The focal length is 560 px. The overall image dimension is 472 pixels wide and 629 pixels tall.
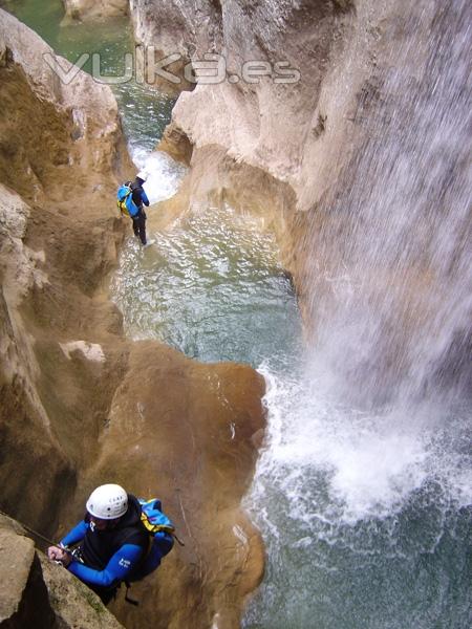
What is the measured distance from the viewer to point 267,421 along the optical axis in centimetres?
728

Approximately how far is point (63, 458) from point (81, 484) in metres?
0.38

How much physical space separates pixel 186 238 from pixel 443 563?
6.76m

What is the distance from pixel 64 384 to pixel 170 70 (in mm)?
12446

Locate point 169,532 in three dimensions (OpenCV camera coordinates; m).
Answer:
(-0.52, 1.69, 4.34)

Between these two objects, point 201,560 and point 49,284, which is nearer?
point 201,560

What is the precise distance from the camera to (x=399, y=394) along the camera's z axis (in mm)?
7488

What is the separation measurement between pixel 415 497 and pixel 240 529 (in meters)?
2.07

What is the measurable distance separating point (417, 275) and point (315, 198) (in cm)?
229

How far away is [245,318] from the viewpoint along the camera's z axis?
8.81 meters

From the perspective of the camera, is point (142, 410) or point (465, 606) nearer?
point (465, 606)

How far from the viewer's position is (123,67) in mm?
17109

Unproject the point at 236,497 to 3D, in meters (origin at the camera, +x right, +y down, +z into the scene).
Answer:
(0.01, 2.11, 6.44)

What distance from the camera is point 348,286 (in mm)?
8125

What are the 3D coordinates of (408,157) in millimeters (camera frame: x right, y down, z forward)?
(2321, -2110, 7508)

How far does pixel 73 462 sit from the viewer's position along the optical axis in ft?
18.9

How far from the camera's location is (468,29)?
6.69 meters

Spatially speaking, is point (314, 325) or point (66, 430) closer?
point (66, 430)

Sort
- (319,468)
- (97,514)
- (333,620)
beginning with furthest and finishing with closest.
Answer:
(319,468) → (333,620) → (97,514)

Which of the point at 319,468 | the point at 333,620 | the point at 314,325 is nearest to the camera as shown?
the point at 333,620

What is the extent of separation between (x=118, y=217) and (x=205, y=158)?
2.34 metres

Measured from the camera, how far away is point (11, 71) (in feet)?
35.3

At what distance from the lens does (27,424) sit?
529 cm
